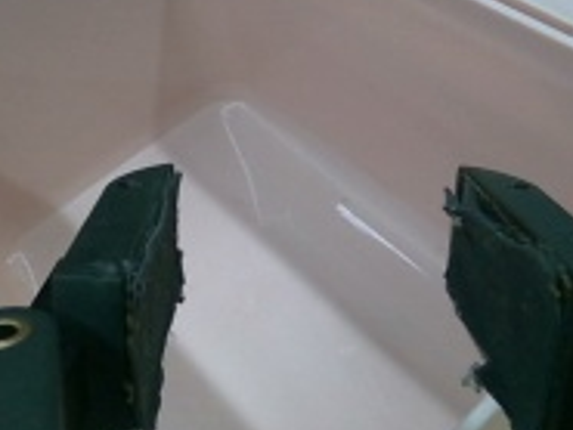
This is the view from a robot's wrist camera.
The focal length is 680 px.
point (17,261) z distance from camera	29.9 centimeters
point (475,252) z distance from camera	9.1 centimeters
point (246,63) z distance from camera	31.9 centimeters
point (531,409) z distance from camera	7.9 centimeters
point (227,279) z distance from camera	28.5 centimeters
